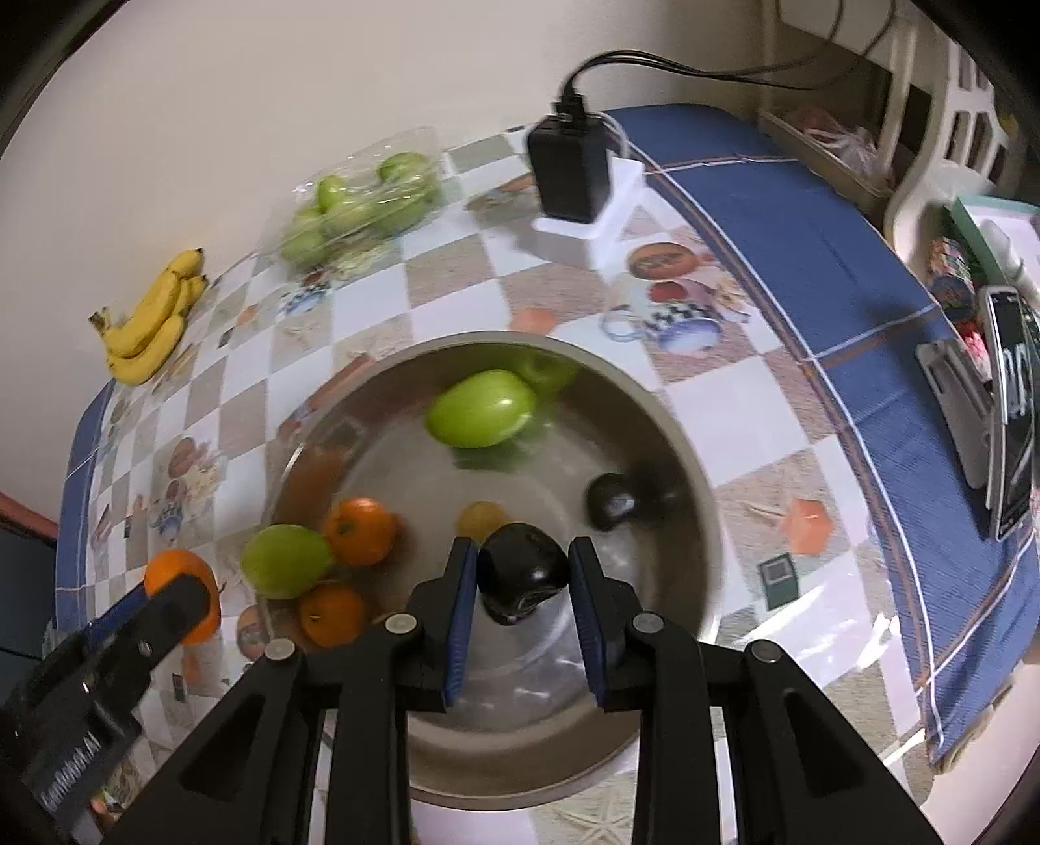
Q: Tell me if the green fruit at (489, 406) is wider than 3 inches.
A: no
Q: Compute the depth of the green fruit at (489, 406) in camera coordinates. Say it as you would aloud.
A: seven inches
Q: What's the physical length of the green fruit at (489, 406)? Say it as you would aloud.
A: two inches
